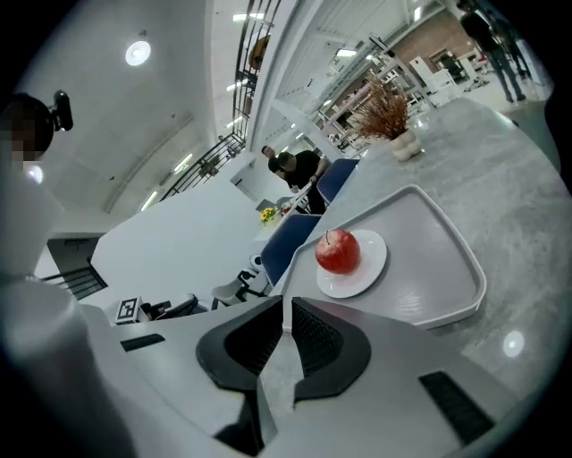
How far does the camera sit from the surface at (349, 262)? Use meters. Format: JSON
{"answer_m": 0.208}
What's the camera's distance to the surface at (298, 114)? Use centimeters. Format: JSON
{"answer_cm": 222.7}
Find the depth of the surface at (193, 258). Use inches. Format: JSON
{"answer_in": 90.0}
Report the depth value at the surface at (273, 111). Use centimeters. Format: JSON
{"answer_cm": 262.9}
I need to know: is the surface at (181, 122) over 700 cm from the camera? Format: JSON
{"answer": false}
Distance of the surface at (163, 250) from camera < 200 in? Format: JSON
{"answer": true}
